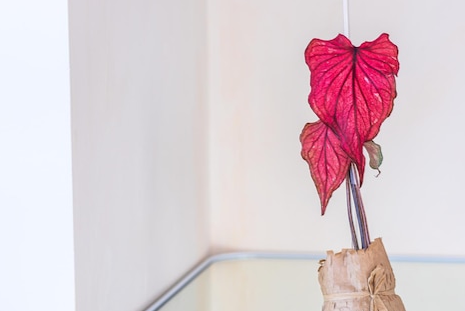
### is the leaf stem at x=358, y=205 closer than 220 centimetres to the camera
Yes

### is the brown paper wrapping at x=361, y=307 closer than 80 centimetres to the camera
No

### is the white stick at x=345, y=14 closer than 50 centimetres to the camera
No

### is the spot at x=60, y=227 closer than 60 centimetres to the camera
No

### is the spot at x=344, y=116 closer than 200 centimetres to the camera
Yes

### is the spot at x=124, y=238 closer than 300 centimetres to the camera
Yes

